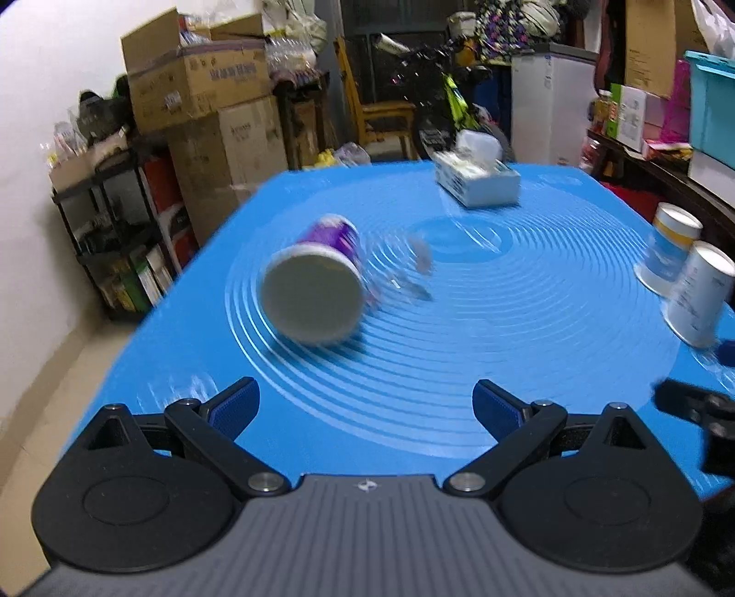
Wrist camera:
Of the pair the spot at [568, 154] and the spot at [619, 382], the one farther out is the spot at [568, 154].
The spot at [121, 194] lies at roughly 930 millimeters from the camera.
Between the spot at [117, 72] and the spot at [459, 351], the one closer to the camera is the spot at [459, 351].
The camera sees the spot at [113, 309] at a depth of 1054 millimeters.
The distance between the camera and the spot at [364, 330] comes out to 281 millimeters.
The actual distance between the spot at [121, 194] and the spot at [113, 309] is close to 439 millimeters.
